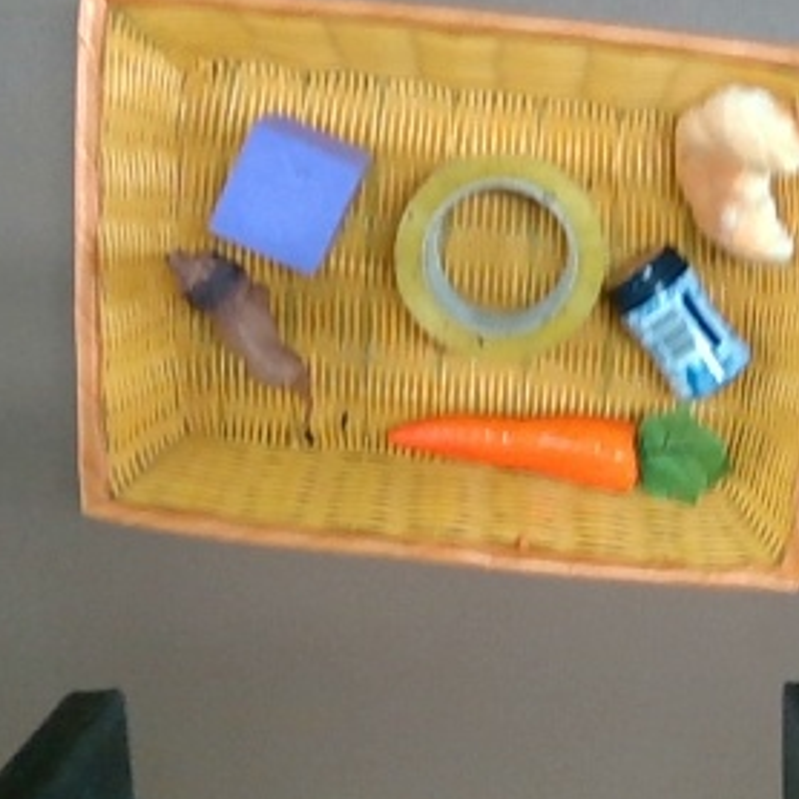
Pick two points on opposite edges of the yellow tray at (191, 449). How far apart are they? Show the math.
Actual size ≈ 28.2 cm
Edge pixels: (424, 558), (475, 17)
Apparent size = √((475 − 424)² + (558 − 17)²) = 543 px
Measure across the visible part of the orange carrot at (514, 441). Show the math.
Actual size ≈ 13.5 cm
Edge pixels: (398, 427), (635, 457)
Apparent size = √((635 − 398)² + (457 − 427)²) = 239 px
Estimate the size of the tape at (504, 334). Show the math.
Actual size ≈ 11.1 cm
Edge pixels: (395, 258), (604, 258)
Apparent size = 604 − 395 = 209 px
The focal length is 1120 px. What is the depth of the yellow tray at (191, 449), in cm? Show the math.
Depth = focal length × actual size ÷ apparent size = 1120 × 28.2 ÷ 543 = 58.2 cm
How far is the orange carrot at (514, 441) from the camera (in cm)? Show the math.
Depth = focal length × actual size ÷ apparent size = 1120 × 13.5 ÷ 239 = 63.3 cm
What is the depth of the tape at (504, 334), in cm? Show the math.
Depth = focal length × actual size ÷ apparent size = 1120 × 11.1 ÷ 209 = 59.5 cm
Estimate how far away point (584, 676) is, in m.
0.667
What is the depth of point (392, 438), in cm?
63.8
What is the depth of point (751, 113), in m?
0.546
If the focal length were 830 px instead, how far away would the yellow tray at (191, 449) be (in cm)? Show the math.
Depth = focal length × actual size ÷ apparent size = 830 × 28.2 ÷ 543 = 43.1 cm
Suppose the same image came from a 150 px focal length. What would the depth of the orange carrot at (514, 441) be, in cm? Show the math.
Depth = focal length × actual size ÷ apparent size = 150 × 13.5 ÷ 239 = 8.5 cm
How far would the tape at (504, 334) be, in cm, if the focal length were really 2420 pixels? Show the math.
Depth = focal length × actual size ÷ apparent size = 2420 × 11.1 ÷ 209 = 128.5 cm
